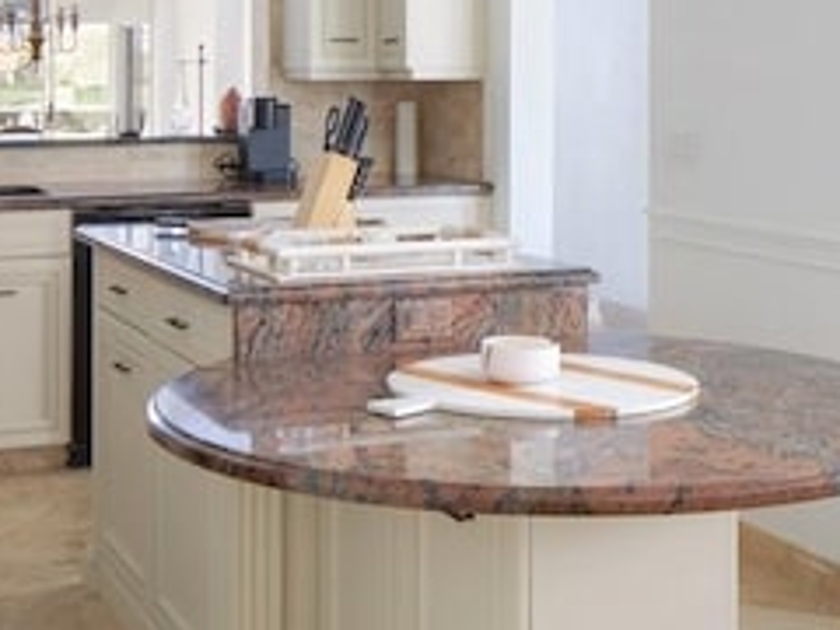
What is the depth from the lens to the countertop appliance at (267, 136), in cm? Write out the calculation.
Edges: (267, 96), (267, 188)
Physical size across the view ≈ 33.3 cm
Size in pixels = 188 - 96 = 92 px
Focal length ≈ 1600 px
Distance = focal length × physical size / size in pixels = 1600 × 33.3 / 92 = 579.1 cm
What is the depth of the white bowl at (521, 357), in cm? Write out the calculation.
Edges: (479, 360), (562, 360)
Physical size across the view ≈ 12.1 cm
Size in pixels = 562 - 479 = 83 px
Distance = focal length × physical size / size in pixels = 1600 × 12.1 / 83 = 233.3 cm
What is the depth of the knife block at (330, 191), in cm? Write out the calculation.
Edges: (325, 151), (325, 231)
Physical size across the view ≈ 16.0 cm
Size in pixels = 231 - 151 = 80 px
Distance = focal length × physical size / size in pixels = 1600 × 16.0 / 80 = 320.0 cm
